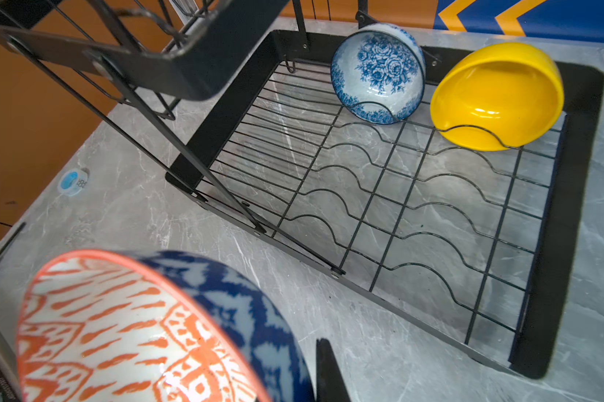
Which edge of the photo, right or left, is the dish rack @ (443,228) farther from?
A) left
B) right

A

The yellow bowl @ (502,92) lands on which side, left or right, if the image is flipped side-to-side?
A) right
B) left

B

